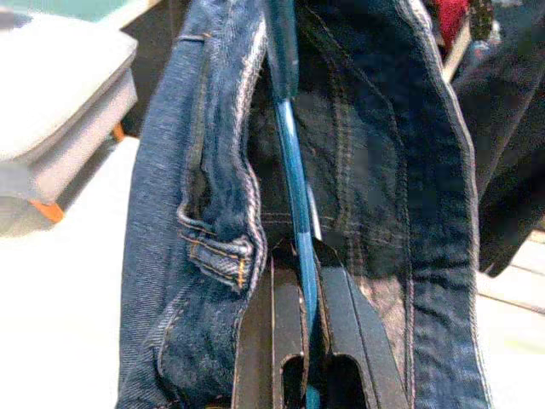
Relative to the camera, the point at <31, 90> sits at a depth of 74.9 cm.
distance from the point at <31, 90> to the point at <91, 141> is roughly 18.6 cm
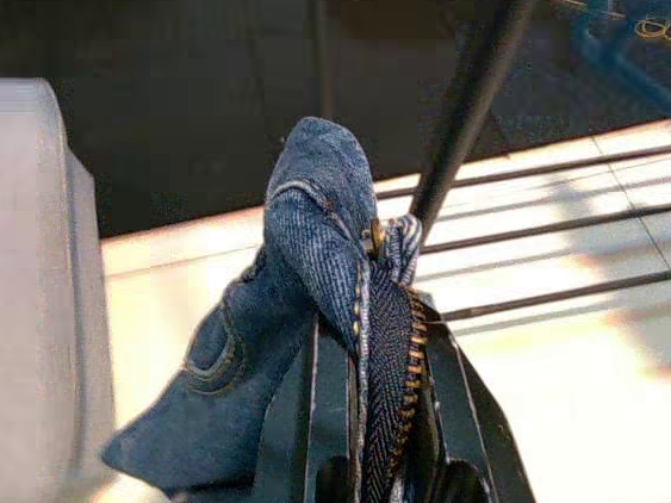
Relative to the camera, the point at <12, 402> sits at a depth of 43.6 cm.
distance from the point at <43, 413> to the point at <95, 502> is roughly 34.6 cm
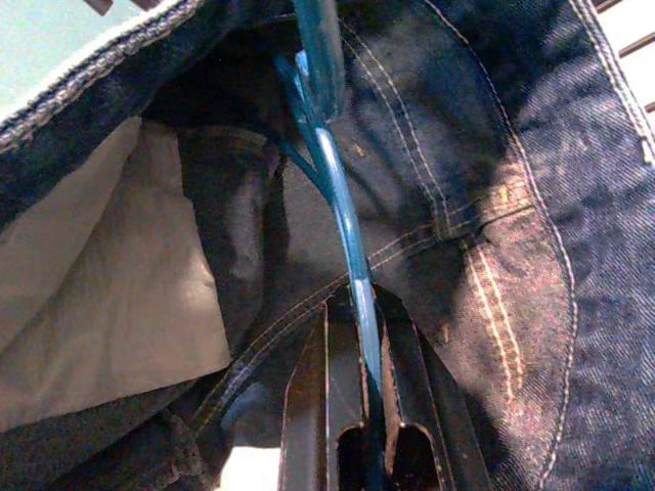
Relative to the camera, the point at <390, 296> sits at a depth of 9.0 cm.
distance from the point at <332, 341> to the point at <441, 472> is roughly 2.8 cm
